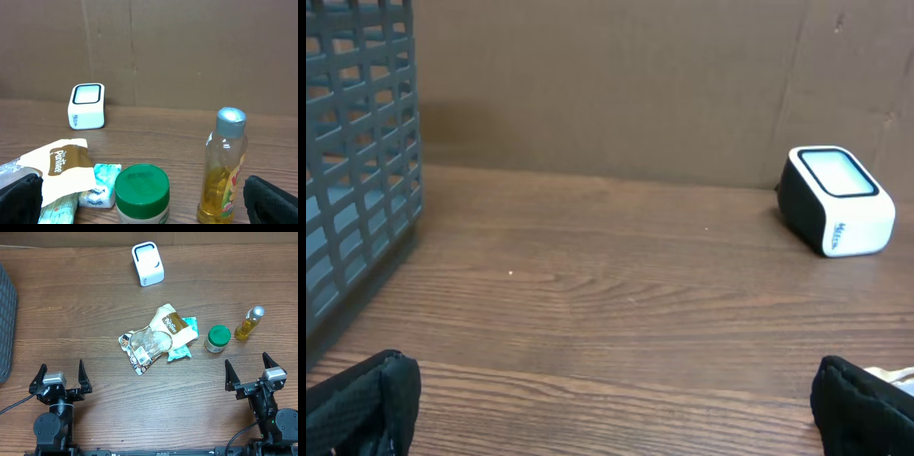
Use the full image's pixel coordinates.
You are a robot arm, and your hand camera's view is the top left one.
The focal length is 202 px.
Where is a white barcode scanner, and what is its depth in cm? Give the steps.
Location: (86, 105)
Opposite edges: (68, 106), (104, 106)
Size in pixels = 104 − 68 = 36 px
True size ≈ 9.1 cm
Distance from the camera = focal length × true size / size in pixels = 202 × 9.1 / 36 = 51.1 cm
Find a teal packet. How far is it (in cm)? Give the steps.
Location: (100, 183)
Opposite edges: (95, 207), (104, 163)
Size in pixels = √((104 − 95)² + (207 − 163)²) = 45 px
True size ≈ 7.1 cm
Distance from the camera = focal length × true size / size in pixels = 202 × 7.1 / 45 = 31.9 cm
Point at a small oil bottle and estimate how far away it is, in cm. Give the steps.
Location: (224, 168)
Opposite edges: (205, 163), (240, 168)
Size in pixels = √((240 − 205)² + (168 − 163)²) = 35 px
True size ≈ 3.9 cm
Distance from the camera = focal length × true size / size in pixels = 202 × 3.9 / 35 = 22.5 cm
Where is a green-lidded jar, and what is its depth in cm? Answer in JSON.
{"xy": [143, 192], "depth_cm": 22.1}
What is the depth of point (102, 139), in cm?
47.9
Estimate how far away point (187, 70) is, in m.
0.577
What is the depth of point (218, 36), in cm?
52.1
